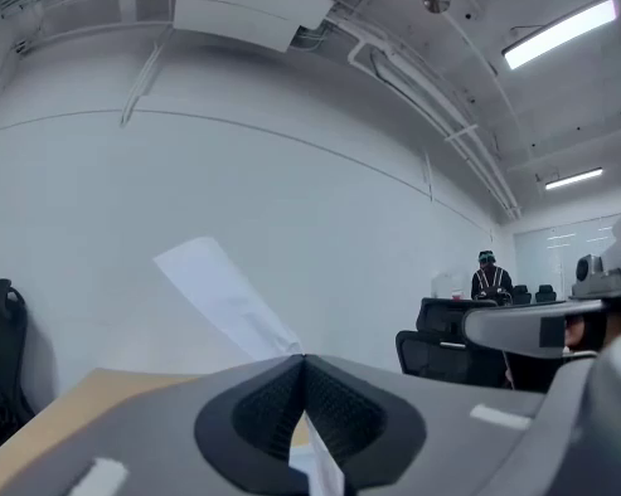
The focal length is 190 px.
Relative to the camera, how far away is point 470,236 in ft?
8.117

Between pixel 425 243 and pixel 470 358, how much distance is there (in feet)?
4.607

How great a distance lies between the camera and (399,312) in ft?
4.680

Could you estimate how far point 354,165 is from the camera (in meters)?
1.424

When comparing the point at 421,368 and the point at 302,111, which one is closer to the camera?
the point at 421,368

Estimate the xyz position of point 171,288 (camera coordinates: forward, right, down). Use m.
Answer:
(0.754, -0.647, 0.182)

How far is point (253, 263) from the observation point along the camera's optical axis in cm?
96.0

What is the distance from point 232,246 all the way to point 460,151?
2756 mm

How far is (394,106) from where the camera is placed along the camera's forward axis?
1.991 m

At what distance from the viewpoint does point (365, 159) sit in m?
1.502

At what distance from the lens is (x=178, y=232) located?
2.645 ft

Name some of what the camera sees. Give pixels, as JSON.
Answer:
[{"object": "person", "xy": [488, 278]}, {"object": "paper", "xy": [227, 298]}]

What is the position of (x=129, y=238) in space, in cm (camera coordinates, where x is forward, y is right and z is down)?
(68.6, -84.6, -6.1)

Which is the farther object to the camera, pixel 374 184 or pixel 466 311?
pixel 374 184

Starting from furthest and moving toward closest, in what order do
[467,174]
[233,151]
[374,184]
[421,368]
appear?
[467,174] → [374,184] → [233,151] → [421,368]

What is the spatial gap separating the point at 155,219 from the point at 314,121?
1247 mm

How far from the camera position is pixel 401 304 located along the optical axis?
1.447 metres

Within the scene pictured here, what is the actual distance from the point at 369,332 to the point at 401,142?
6.386 feet
